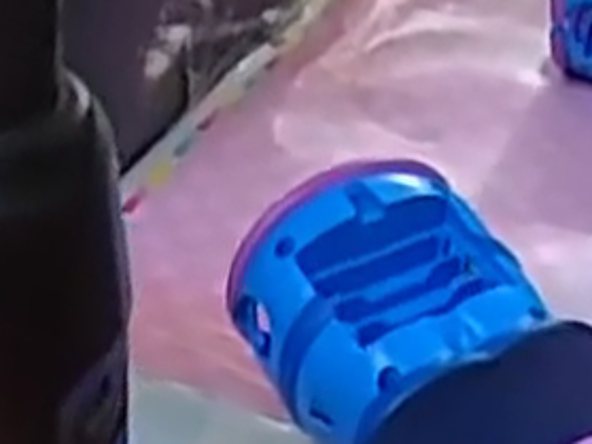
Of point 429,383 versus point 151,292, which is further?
point 151,292

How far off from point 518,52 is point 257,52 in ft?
0.364

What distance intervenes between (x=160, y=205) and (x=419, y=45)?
0.548ft

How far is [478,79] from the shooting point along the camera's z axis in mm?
681

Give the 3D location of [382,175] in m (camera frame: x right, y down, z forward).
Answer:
(0.026, -0.014, 0.490)

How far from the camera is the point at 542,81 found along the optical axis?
679 mm

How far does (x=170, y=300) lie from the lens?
544mm

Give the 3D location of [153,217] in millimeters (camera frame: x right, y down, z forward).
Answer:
(-49, -1, 575)

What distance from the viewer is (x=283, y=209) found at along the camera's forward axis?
0.480 meters

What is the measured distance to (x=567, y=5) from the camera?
0.643 meters

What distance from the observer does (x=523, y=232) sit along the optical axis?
1.920 feet

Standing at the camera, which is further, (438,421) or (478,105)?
(478,105)

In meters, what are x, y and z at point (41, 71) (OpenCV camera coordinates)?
(-0.021, -0.013, 0.139)

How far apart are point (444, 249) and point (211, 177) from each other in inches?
5.18

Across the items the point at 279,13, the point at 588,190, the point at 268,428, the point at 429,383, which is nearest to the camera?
the point at 429,383

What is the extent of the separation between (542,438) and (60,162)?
0.355 metres

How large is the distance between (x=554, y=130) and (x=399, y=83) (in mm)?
66

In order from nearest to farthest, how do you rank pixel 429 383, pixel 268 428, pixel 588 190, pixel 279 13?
pixel 429 383
pixel 268 428
pixel 588 190
pixel 279 13

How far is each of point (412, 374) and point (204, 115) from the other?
0.215 m

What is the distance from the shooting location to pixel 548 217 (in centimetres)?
60.3

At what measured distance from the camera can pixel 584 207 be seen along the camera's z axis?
24.23 inches

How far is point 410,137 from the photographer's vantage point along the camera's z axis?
2.086 feet
